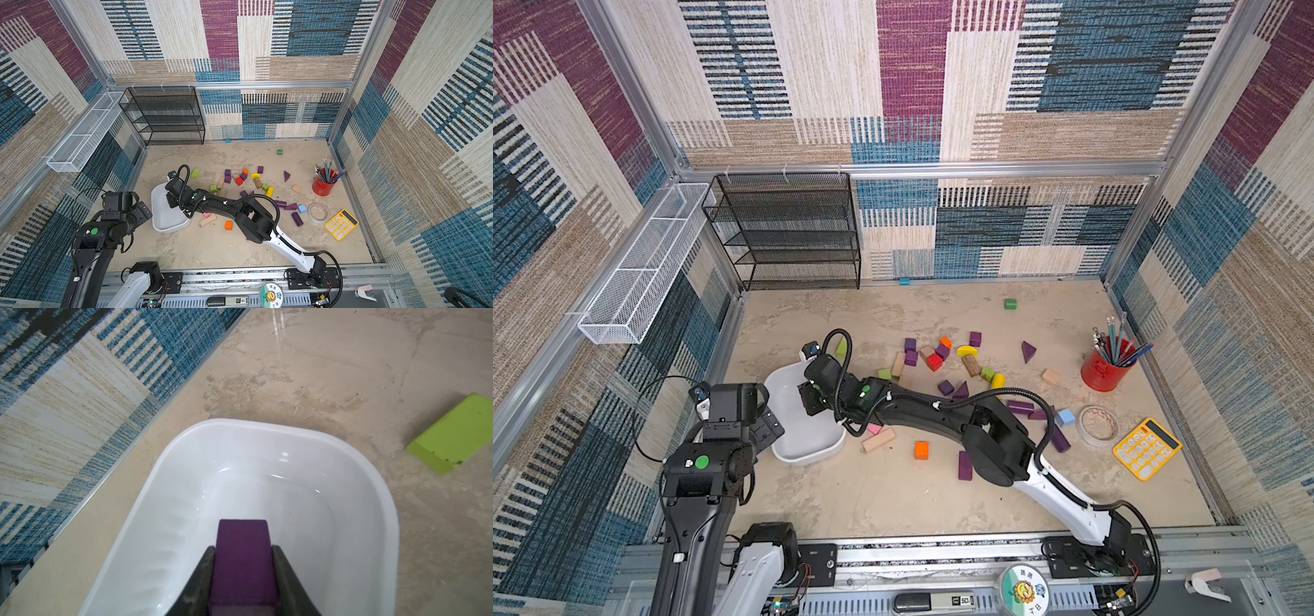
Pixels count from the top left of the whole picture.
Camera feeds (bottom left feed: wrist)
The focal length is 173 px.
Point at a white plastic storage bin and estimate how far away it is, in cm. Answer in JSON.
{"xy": [202, 434], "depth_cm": 15.1}
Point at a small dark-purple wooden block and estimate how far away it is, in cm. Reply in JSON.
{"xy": [241, 561], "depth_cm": 8.4}
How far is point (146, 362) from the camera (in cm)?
30.7
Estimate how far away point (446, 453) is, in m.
0.13
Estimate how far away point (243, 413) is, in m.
0.23
